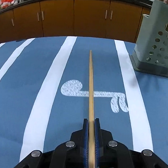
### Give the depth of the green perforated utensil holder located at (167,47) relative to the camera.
I'd estimate 15.0 cm.

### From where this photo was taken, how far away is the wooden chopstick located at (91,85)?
That's 16.5 cm.

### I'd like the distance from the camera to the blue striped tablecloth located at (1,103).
Roughly 14.3 cm from the viewpoint.

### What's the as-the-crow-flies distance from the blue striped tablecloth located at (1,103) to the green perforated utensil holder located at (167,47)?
approx 29.8 cm

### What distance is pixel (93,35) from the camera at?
That's 125.0 cm.

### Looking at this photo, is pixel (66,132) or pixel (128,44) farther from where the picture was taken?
Pixel (128,44) is the more distant one.

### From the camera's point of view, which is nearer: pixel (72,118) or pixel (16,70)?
Pixel (72,118) is closest.

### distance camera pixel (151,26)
Its depth is about 13.7 cm.

